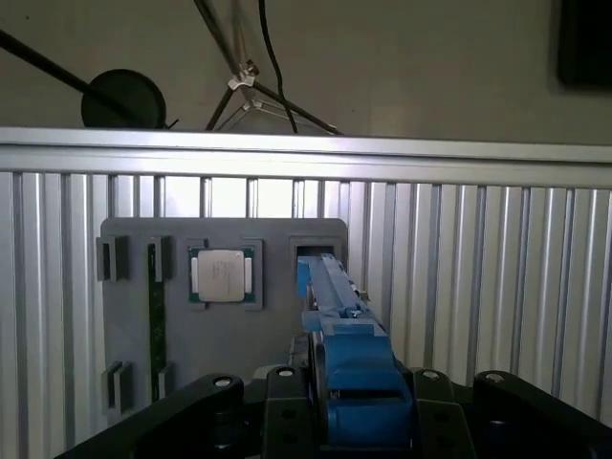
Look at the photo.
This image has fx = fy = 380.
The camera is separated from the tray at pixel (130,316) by 12.6 in.
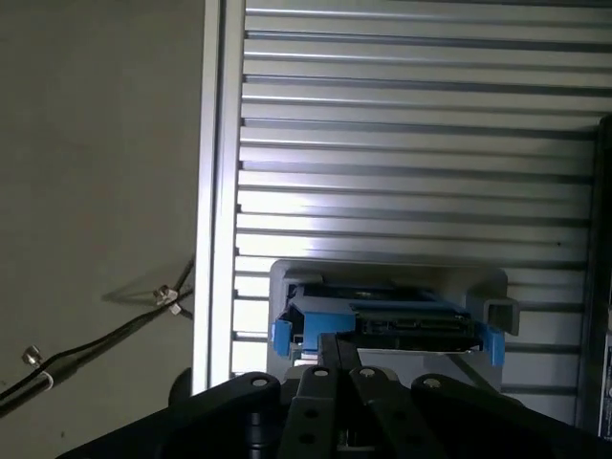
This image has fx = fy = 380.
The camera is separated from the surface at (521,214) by 13.6 in.
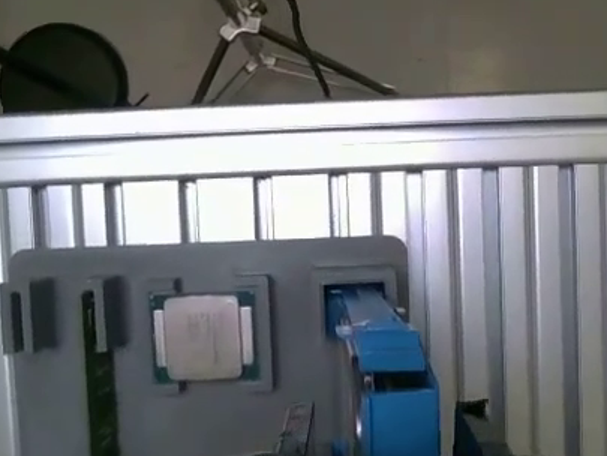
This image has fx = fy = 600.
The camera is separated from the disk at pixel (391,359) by 6.4 in.
